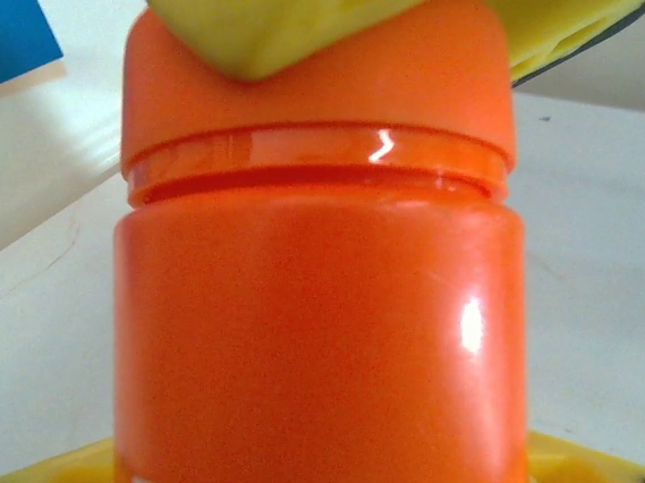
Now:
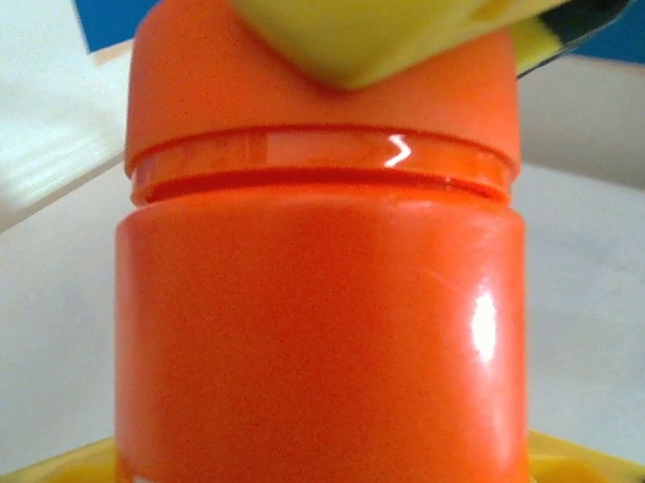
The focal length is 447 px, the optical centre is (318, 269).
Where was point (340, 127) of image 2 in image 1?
moved
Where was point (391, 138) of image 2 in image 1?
moved
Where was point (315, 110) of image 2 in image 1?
moved
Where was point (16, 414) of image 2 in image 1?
[93, 363]
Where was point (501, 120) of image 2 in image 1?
moved
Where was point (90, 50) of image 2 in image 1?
hidden
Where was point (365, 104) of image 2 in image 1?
moved
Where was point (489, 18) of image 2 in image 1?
moved
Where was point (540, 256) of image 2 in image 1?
[632, 215]
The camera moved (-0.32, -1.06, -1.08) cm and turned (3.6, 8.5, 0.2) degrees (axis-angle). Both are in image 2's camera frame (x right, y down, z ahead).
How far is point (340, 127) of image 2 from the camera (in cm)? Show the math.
Same point in image 1: it moved, so can't triangulate
Depth by eye ≈ 5.1 cm
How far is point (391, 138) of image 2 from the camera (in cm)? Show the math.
Same point in image 1: it moved, so can't triangulate
Depth by eye ≈ 5.2 cm
